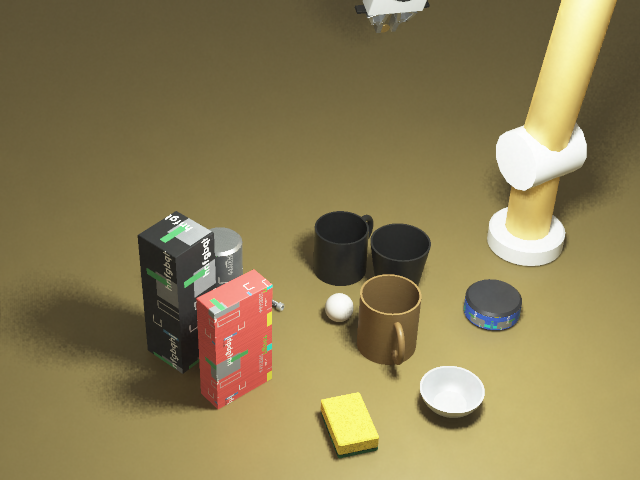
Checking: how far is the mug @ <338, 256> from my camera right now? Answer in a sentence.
The camera is 1.76 metres from the mug @ <338, 256>.

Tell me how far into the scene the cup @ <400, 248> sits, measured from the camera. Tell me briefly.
Close to 1.79 metres.

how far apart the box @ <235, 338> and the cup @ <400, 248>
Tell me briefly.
~0.37 metres

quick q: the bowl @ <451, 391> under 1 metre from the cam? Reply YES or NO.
NO

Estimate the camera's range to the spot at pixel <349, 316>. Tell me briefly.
Approximately 1.71 metres.

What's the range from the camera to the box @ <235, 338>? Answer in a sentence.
That's 1.53 metres.

